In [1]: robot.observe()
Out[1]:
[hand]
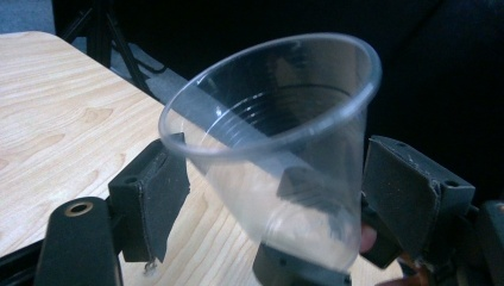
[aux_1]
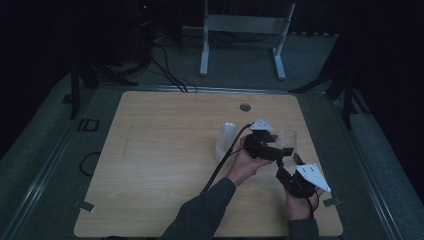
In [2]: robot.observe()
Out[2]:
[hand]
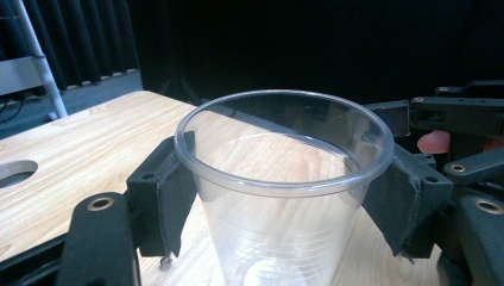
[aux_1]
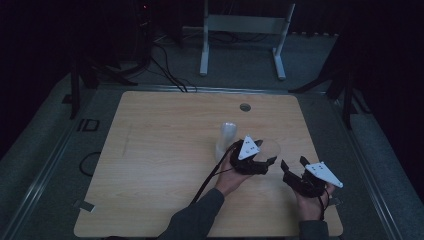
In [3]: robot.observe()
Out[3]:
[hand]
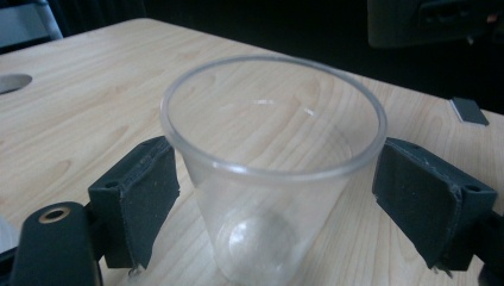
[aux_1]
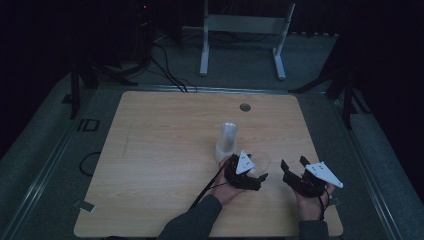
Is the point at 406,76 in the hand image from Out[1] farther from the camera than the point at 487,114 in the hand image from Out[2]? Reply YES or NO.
YES
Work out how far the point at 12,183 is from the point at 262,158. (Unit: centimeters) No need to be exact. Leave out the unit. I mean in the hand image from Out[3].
17
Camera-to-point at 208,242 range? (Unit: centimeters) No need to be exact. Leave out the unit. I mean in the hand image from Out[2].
22
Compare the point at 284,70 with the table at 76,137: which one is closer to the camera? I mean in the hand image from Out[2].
table at 76,137
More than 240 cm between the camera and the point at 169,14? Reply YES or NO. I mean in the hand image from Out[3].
NO
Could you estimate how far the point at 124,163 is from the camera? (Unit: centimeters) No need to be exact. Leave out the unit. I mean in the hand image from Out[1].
27
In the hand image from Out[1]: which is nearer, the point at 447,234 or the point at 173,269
point at 447,234
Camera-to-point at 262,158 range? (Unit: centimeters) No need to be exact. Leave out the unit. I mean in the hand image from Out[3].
20
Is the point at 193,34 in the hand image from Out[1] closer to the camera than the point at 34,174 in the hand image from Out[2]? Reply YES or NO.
NO
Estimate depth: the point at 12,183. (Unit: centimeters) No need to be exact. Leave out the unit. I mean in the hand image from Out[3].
17
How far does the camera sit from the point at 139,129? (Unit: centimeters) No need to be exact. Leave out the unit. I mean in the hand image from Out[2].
37
